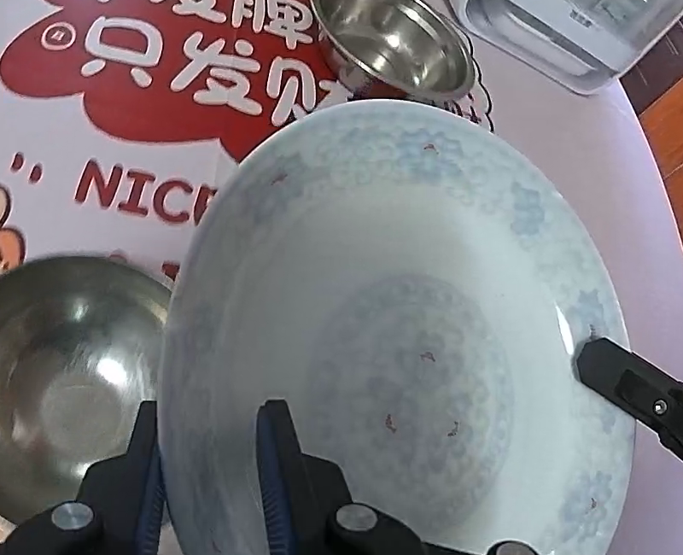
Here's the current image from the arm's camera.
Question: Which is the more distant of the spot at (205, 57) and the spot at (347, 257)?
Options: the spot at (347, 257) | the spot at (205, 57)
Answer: the spot at (205, 57)

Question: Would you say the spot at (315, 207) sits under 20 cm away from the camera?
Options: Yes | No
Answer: Yes

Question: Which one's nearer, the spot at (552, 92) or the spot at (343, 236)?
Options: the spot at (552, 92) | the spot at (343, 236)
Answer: the spot at (343, 236)

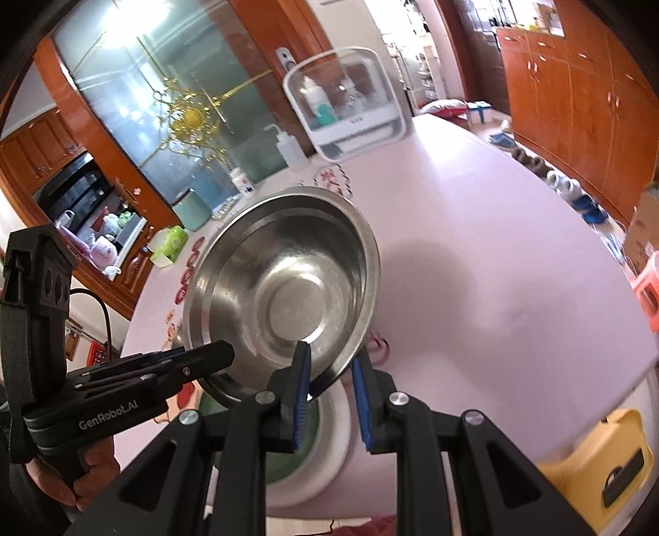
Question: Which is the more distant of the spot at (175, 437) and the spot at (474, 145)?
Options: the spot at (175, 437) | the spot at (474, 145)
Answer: the spot at (474, 145)

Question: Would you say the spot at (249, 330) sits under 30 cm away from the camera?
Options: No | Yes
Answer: Yes

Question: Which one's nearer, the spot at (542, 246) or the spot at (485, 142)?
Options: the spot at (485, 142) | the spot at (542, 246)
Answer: the spot at (542, 246)

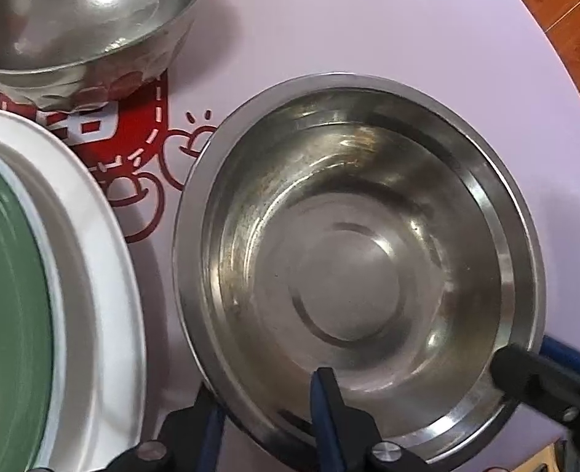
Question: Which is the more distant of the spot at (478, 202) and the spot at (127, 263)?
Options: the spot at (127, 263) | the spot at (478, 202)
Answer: the spot at (478, 202)

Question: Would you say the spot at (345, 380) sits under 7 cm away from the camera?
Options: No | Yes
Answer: No

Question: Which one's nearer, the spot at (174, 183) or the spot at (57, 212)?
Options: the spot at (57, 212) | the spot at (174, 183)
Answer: the spot at (57, 212)

